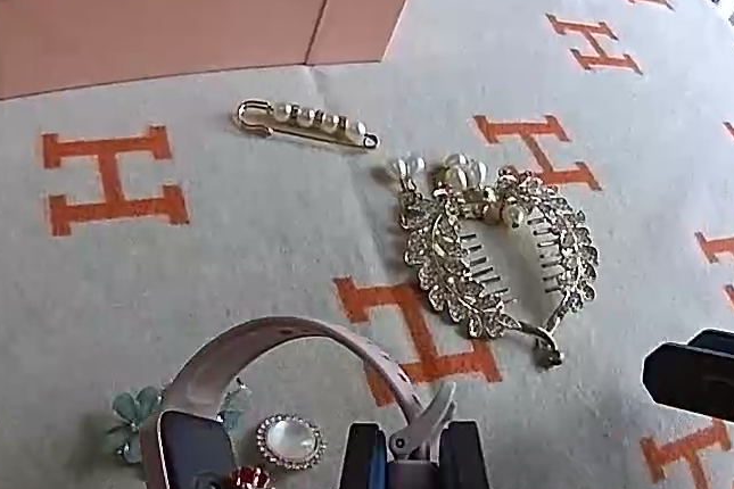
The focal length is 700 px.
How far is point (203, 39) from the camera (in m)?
0.244
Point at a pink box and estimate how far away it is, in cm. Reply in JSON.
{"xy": [175, 11], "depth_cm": 22.7}
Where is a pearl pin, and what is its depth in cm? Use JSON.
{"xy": [306, 124], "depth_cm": 25.6}
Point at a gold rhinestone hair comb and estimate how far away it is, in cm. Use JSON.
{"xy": [495, 251], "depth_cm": 25.3}
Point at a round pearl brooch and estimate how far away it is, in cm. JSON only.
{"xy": [288, 440], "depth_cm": 19.0}
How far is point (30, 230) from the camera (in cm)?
19.9
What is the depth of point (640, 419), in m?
0.234
